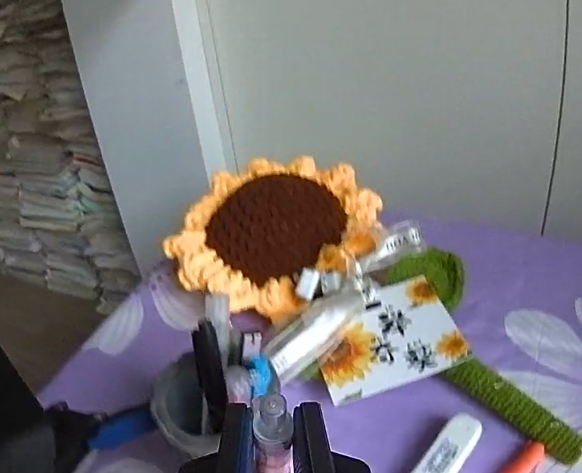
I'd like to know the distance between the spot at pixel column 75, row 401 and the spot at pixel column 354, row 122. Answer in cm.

~55.4 cm.

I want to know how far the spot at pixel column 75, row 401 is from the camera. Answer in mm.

~367 mm.

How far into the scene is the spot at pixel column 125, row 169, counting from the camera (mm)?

~882 mm.

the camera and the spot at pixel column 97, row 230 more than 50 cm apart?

Yes.

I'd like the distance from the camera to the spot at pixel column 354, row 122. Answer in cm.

~73.6 cm.

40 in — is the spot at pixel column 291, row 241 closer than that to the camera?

Yes.

